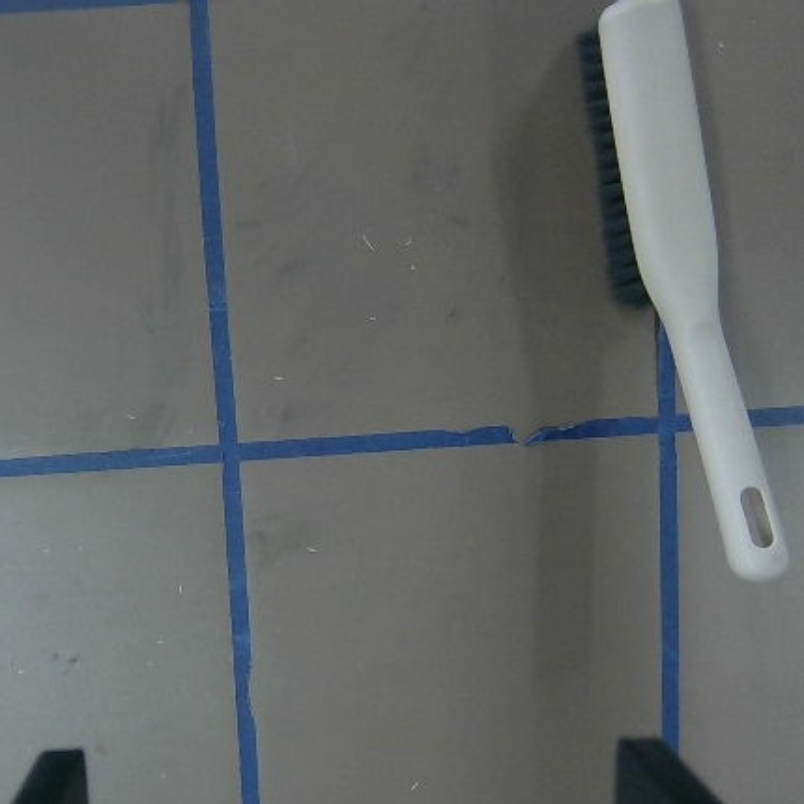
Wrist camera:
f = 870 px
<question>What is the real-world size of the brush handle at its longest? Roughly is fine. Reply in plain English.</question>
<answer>I make the brush handle about 0.12 m.</answer>
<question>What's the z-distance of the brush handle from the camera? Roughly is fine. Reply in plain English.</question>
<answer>Somewhere near 0.39 m.</answer>
